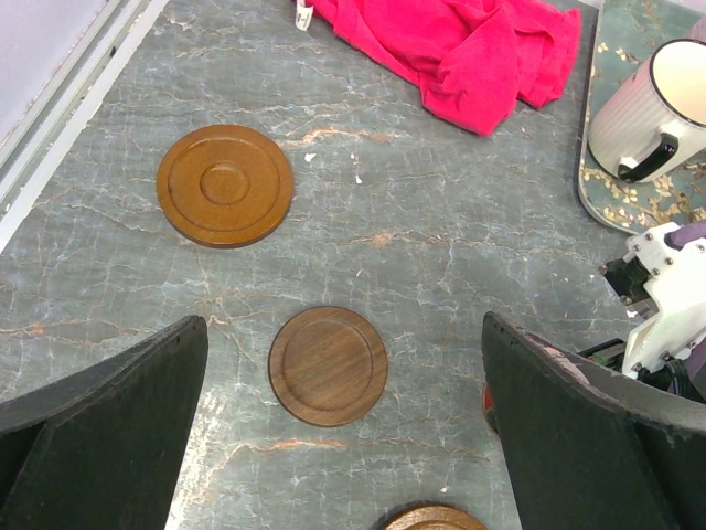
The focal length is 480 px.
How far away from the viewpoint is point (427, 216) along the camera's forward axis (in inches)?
16.49

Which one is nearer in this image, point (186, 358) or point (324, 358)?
point (186, 358)

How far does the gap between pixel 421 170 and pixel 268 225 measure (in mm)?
150

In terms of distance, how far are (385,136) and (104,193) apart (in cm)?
24.5

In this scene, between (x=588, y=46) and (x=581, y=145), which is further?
(x=588, y=46)

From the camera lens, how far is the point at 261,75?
1.443 ft

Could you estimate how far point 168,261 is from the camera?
0.370 m

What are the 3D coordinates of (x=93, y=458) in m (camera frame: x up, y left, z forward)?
(-0.034, 0.045, 0.082)

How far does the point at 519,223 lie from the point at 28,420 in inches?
16.38

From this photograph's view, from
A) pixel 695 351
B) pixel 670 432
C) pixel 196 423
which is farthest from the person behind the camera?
pixel 196 423

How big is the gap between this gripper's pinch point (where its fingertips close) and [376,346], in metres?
0.223

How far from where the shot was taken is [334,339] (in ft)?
1.198

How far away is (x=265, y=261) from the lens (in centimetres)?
38.3

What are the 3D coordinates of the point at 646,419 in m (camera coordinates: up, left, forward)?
(-0.023, -0.043, 0.070)

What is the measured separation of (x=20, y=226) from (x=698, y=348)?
45.9 cm

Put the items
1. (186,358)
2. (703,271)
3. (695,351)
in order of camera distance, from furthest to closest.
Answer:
(695,351)
(703,271)
(186,358)

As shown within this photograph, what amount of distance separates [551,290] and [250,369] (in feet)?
0.856

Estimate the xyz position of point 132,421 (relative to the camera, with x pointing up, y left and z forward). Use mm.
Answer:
(-32, 45, 97)

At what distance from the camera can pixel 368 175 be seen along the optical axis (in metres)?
0.423

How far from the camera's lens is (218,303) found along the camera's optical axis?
36.6 centimetres

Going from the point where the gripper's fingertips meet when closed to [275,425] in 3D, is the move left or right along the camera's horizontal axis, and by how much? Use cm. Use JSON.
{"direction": "left", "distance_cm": 5.3}

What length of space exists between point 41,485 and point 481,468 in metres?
0.343

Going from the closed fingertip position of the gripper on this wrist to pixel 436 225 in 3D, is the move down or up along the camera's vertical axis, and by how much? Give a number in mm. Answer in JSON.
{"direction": "up", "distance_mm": 53}

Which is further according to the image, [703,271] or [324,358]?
[324,358]

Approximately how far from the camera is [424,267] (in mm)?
403

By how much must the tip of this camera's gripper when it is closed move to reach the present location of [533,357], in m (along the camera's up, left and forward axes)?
(-0.002, -0.044, -0.041)

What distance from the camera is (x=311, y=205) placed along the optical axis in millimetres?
405
